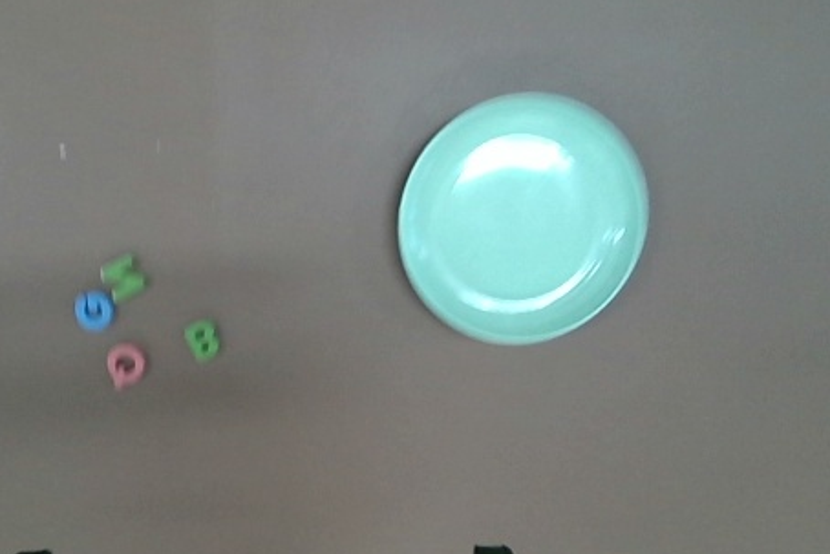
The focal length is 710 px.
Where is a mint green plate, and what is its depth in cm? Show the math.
Position in the image: (523, 200)
Endpoints: (399, 218), (648, 218)
Apparent size = 648 - 399 = 249 px
Physical size: about 20.0 cm
Depth = focal length * physical size / apparent size = 710 * 20.0 / 249 = 57.0 cm
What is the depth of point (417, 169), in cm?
56.8
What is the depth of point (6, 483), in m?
0.655
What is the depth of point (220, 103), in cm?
58.6
